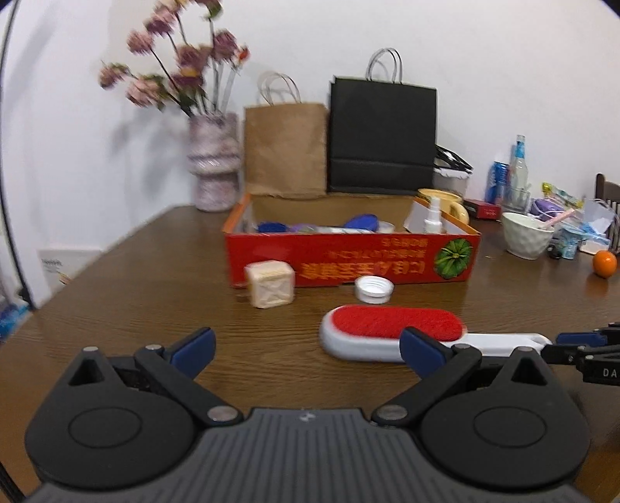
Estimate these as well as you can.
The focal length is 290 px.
Looking at the spot at <249, 293> and the spot at <160, 100>, the one further back is the spot at <160, 100>.
In camera coordinates, the spot at <311, 244> has a depth of 32 centimetres.
The distance between the camera and the spot at <388, 359> comes out to 23 centimetres.
As the crow flies, the spot at <249, 293> to the spot at <160, 100> is 52 centimetres.
Looking through the camera, the spot at <301, 124> is about 64 centimetres away.
